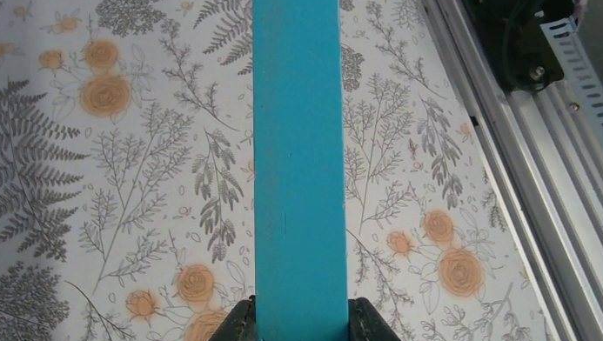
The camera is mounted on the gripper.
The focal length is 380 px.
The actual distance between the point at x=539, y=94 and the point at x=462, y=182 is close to 14 centimeters.
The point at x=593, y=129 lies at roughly 38 centimeters from the camera.
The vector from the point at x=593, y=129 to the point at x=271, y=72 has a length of 42 centimeters.
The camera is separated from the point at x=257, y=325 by 8 centimeters.
